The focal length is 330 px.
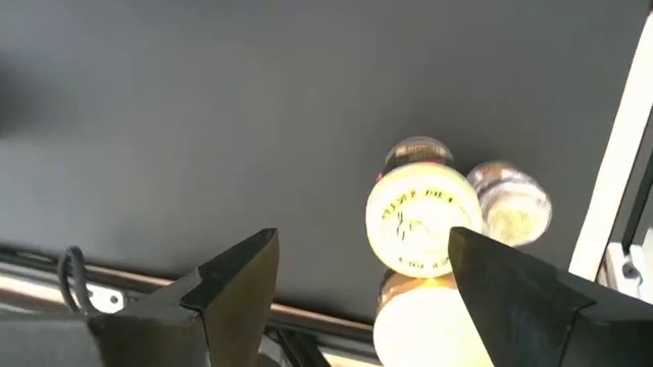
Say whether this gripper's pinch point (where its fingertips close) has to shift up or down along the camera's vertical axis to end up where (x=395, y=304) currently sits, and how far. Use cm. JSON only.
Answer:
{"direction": "down", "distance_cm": 3.3}

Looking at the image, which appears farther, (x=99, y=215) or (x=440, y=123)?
(x=99, y=215)

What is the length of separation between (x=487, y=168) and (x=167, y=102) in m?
0.248

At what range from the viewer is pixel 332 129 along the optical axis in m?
0.244

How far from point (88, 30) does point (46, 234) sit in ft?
0.690

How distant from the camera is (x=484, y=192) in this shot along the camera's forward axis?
0.188 meters

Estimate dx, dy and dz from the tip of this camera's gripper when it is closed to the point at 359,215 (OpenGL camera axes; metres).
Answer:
(0.013, -0.003, -0.145)

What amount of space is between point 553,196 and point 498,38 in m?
0.110

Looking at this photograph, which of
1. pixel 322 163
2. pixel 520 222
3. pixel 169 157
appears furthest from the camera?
pixel 169 157

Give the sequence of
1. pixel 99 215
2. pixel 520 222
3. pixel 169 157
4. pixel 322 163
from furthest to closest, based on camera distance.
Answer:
1. pixel 99 215
2. pixel 169 157
3. pixel 322 163
4. pixel 520 222

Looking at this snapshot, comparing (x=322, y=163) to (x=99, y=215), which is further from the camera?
(x=99, y=215)

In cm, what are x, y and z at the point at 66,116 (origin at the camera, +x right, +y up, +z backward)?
(-23.7, 6.3, -29.6)

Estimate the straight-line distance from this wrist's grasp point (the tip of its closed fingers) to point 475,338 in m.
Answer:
0.076

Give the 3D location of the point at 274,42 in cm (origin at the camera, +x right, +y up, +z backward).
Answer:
(-3.9, 10.5, -23.9)

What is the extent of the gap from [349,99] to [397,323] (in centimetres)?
15.4

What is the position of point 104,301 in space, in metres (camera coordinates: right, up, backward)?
(-0.213, -0.109, -0.310)

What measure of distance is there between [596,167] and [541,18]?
0.101m

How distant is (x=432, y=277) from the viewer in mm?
142

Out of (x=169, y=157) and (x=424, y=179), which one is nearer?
(x=424, y=179)

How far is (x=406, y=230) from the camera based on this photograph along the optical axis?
0.137 meters

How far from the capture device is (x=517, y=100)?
0.212 meters

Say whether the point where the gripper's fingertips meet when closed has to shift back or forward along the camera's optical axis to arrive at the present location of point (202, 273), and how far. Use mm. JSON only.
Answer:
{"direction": "back", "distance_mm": 39}

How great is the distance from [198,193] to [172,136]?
0.052m

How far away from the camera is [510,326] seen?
0.074 metres

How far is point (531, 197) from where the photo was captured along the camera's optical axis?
173 mm

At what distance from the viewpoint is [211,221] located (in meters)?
0.286

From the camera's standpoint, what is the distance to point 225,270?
72 mm
